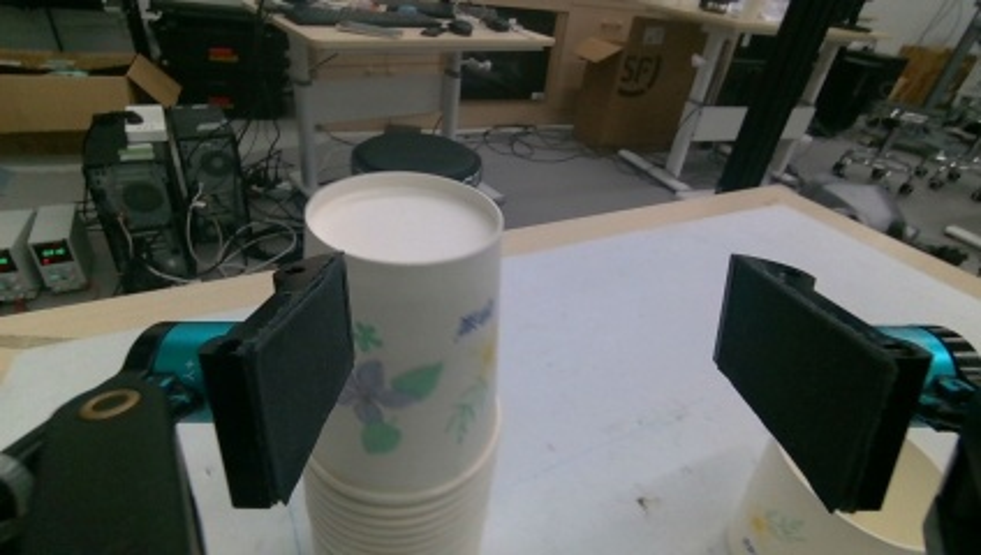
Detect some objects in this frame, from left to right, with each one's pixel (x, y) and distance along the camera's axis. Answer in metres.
- white power supply: [19, 278]; 1.220 m
- cardboard box: [49, 100]; 1.789 m
- white power supply: [61, 250]; 1.247 m
- white power supply: [146, 123]; 1.305 m
- white desk: [315, 100]; 1.704 m
- black round stool: [394, 151]; 1.235 m
- white floral paper cup: [417, 405]; 0.139 m
- white desk: [623, 435]; 0.312 m
- cardboard box: [632, 95]; 2.567 m
- white desk: [699, 121]; 2.206 m
- white floral paper cup: [778, 514]; 0.214 m
- office chair: [896, 123]; 2.710 m
- cardboard box: [924, 68]; 4.059 m

